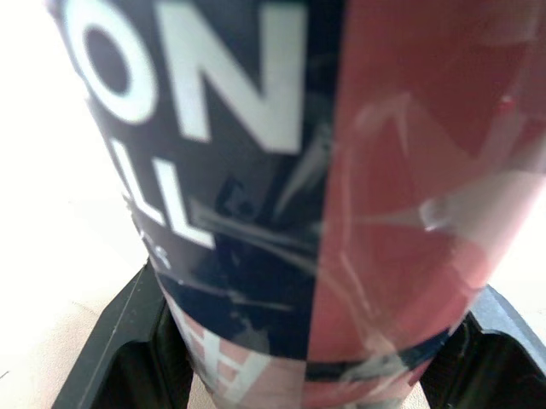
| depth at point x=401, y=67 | 3 cm |
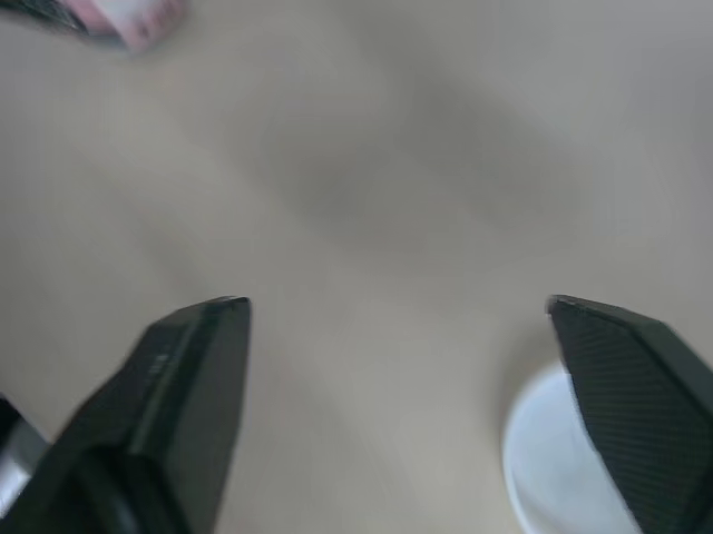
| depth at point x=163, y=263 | 17 cm |
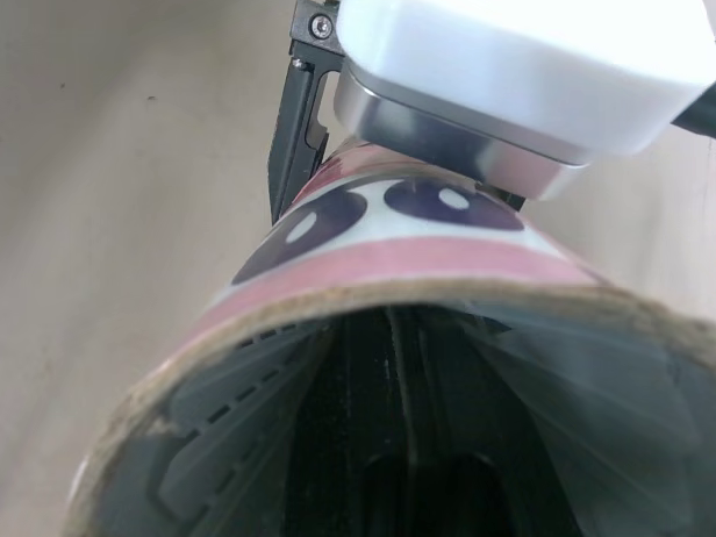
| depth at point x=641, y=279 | 23 cm |
